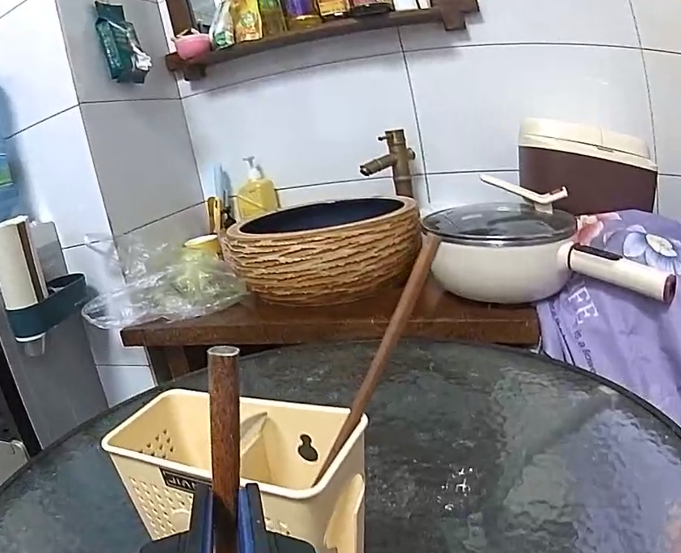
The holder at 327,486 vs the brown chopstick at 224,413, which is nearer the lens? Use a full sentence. Comparing the holder at 327,486 with the brown chopstick at 224,413, the nearer to the camera is the brown chopstick.
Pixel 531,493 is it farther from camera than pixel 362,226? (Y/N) N
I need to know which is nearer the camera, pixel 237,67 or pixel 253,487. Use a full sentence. Of pixel 237,67 and pixel 253,487, nearest the camera position is pixel 253,487.
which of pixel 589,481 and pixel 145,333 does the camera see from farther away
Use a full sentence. Seen from the camera, of pixel 589,481 and pixel 145,333 the further one is pixel 145,333.
